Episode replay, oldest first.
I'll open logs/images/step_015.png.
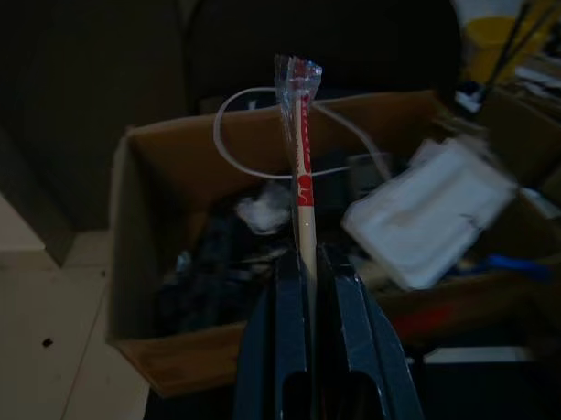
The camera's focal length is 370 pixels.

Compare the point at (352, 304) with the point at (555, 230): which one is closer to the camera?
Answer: That would be the point at (352, 304).
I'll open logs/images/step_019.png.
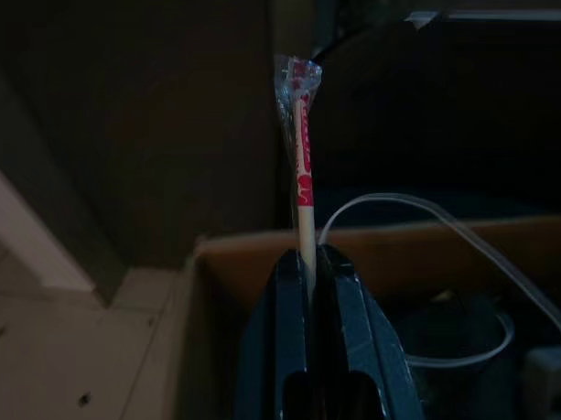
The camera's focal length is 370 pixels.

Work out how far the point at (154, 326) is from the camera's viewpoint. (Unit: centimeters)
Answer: 87.6 centimeters from the camera.
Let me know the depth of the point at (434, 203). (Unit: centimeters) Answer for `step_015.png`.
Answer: The point at (434, 203) sits about 39.6 centimeters away.
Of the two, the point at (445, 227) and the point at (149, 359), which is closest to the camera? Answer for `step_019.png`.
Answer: That's the point at (445, 227).
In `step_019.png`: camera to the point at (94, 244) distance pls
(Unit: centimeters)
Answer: Roughly 89.0 centimeters from the viewpoint.
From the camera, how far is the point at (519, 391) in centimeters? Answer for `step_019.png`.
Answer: Somewhere near 27.2 centimeters.
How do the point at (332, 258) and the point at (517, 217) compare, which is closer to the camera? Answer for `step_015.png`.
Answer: the point at (332, 258)
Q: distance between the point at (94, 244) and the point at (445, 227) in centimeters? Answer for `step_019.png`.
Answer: It's about 82.1 centimeters.
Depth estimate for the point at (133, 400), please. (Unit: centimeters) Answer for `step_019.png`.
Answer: Looks like 78.7 centimeters.
